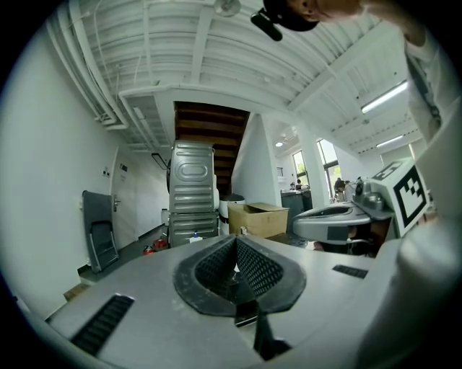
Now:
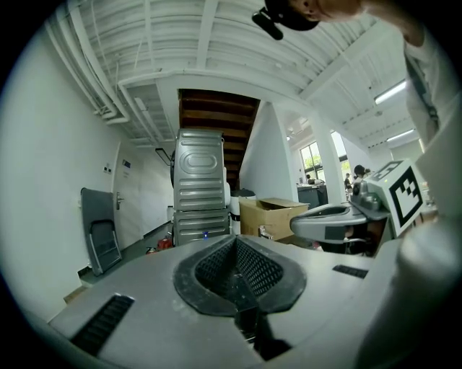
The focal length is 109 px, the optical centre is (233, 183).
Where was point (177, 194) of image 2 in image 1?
[172, 199]
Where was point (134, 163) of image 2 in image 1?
[131, 167]
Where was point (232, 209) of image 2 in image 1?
[222, 212]
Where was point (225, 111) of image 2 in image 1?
[218, 121]
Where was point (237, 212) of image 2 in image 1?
[226, 215]
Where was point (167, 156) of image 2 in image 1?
[162, 161]
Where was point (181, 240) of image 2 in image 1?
[175, 239]
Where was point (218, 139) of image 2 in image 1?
[209, 150]
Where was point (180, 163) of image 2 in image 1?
[175, 172]
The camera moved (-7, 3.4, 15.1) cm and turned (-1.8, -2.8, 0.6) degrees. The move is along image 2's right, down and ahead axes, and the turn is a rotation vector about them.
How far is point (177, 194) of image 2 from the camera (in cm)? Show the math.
In image 1: (172, 199)
Lens distortion: too large to triangulate
Depth ≈ 88.4 cm
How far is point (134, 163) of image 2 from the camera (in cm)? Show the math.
In image 1: (131, 167)
Lens distortion: too large to triangulate
Depth ≈ 199.9 cm
